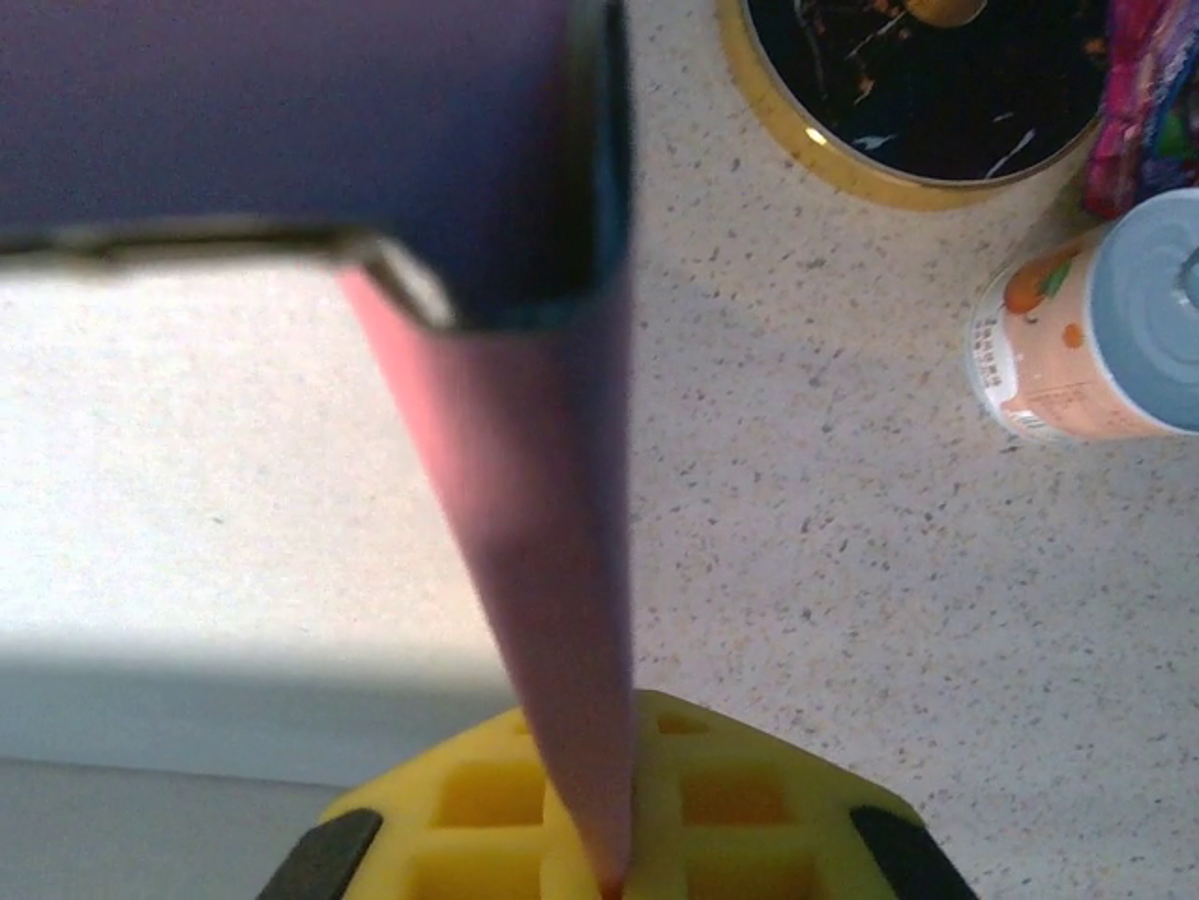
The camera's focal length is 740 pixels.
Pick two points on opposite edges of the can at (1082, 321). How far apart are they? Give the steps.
Real span ≈ 6.6 cm
Edge pixels: (1082, 235), (1082, 437)
Span in the image = 437 − 235 = 202 px
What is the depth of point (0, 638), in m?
0.233
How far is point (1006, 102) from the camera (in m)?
0.259
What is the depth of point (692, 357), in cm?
26.4
